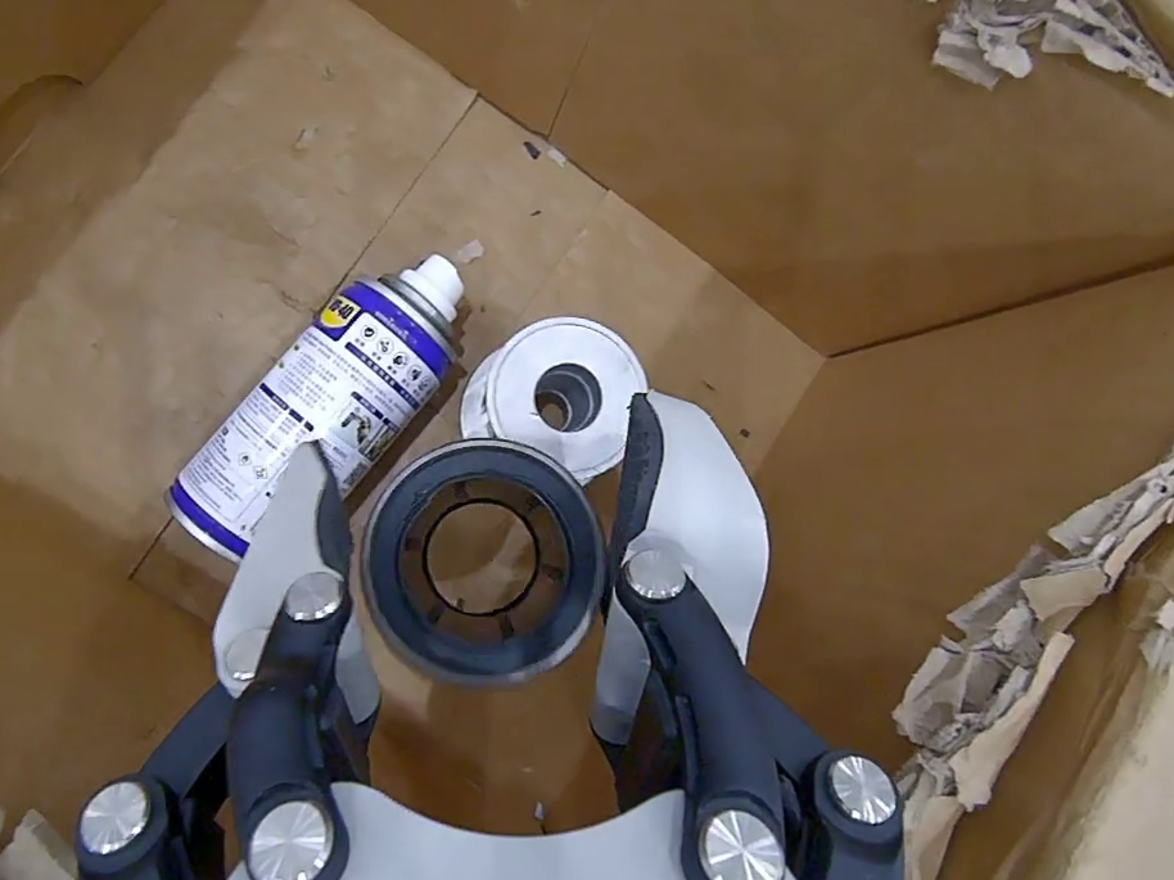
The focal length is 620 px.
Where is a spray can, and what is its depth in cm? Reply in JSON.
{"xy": [319, 397], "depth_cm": 17.7}
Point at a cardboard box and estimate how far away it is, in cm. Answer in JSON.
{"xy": [908, 158], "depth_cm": 15.0}
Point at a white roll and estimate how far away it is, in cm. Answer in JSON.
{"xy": [525, 375], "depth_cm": 16.8}
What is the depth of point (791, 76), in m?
0.15
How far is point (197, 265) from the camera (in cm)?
22.1
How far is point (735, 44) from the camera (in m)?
0.15
